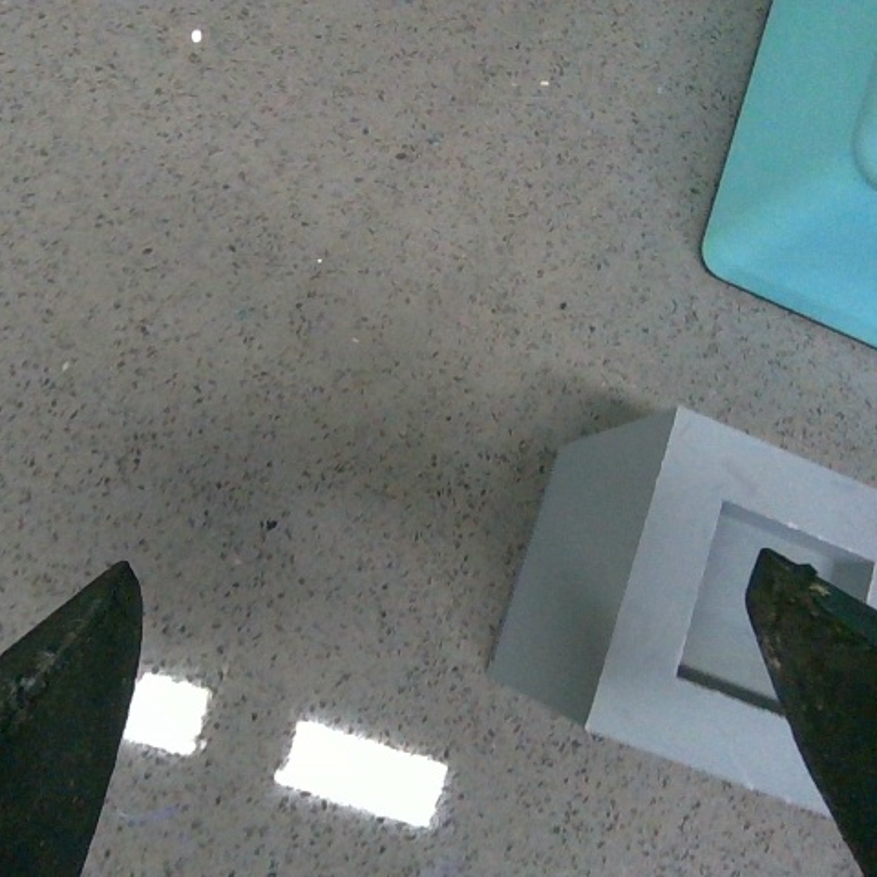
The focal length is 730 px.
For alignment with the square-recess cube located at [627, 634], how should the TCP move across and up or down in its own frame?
right: 5.7 centimeters and down: 6.8 centimeters
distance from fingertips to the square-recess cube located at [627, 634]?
~10.6 centimeters
